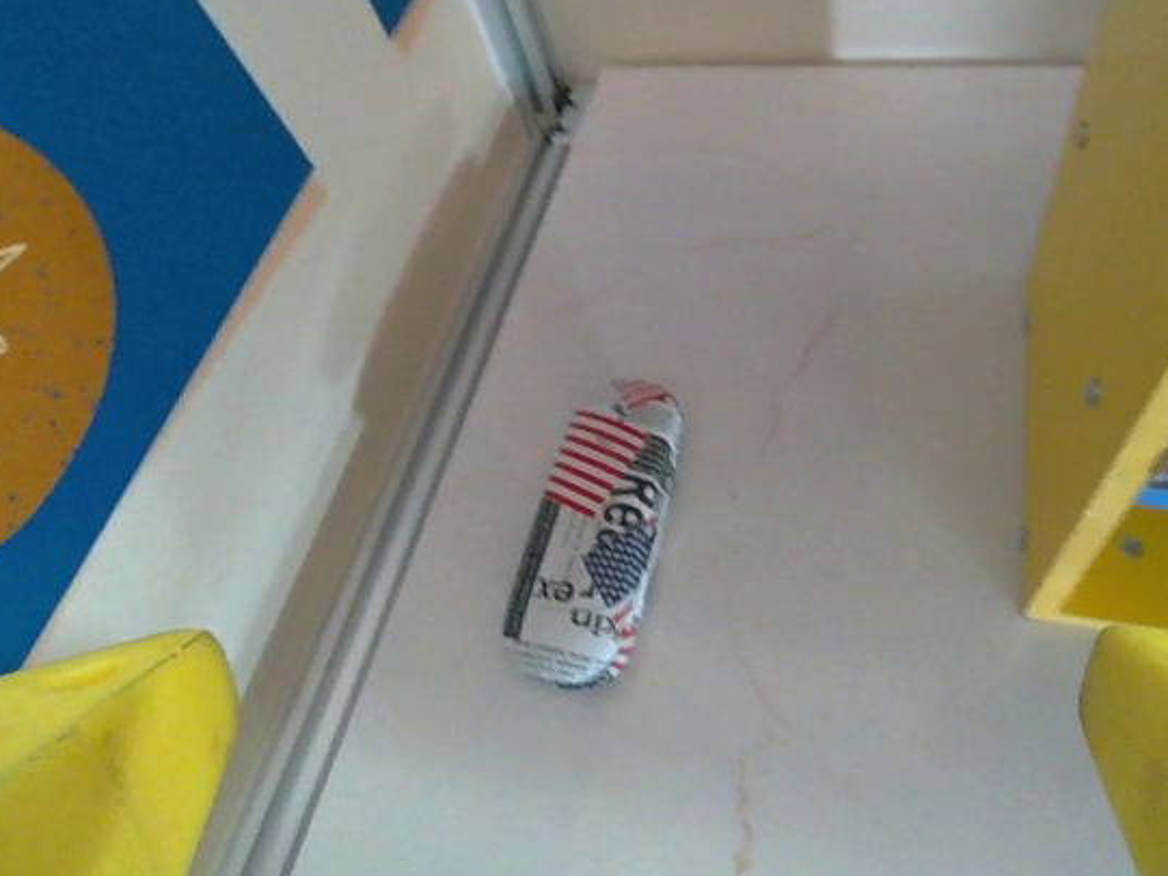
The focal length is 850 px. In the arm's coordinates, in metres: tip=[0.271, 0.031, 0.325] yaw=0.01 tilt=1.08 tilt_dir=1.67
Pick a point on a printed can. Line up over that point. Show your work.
Printed can: pixel (599, 536)
Going straight down, the gripper lands: below the picture
Gap right in the picture: about -0.073 m
Gap up in the picture: about 0.140 m
Picture right, in the arm's axes = (cos(yaw), sin(yaw)) = (cos(0.01), sin(0.01)) = (1.000, 0.010)
Picture up, in the arm's axes = (-sin(yaw), cos(yaw)) = (-0.010, 1.000)
Move = gap right * picture right + gap up * picture up = -0.073 * (1.000, 0.010) + 0.140 * (-0.010, 1.000) = (-0.074, 0.139) m
New position = tip + move = (0.271, 0.031) + (-0.074, 0.139) = (0.197, 0.170) m
Length of the move = sqrt((-0.074)^2 + 0.139^2) = 0.157 m
Lined up before the move (within 0.02 m)? 0.157 >= 0.02, so no
